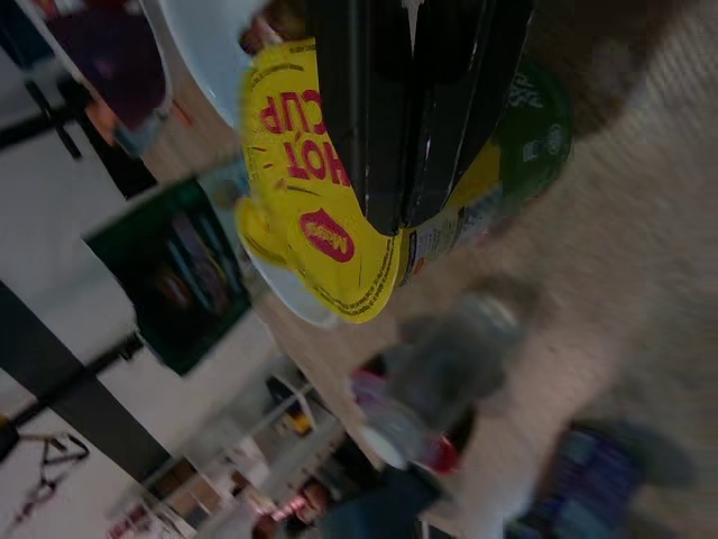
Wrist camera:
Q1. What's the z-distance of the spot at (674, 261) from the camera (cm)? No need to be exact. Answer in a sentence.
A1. The camera sees the spot at (674, 261) at a depth of 21 centimetres.

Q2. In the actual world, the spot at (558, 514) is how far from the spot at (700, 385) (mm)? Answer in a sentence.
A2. As the crow flies, the spot at (558, 514) to the spot at (700, 385) is 116 millimetres.

